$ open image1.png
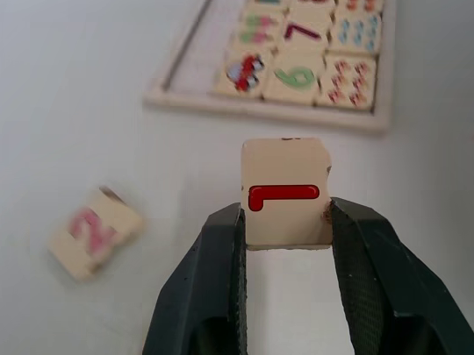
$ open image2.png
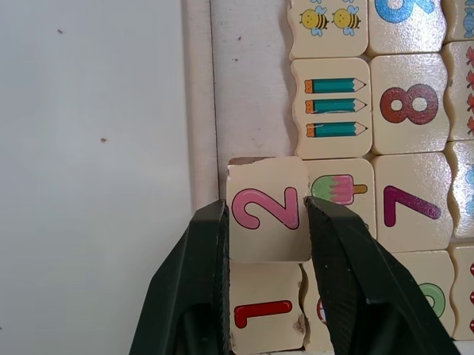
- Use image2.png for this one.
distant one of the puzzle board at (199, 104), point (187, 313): The puzzle board at (199, 104).
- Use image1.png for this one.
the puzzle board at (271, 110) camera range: 17.2 cm.
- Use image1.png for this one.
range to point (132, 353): 12.8 cm.
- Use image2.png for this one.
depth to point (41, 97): 11.4 cm.
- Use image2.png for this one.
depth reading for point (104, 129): 11.5 cm.
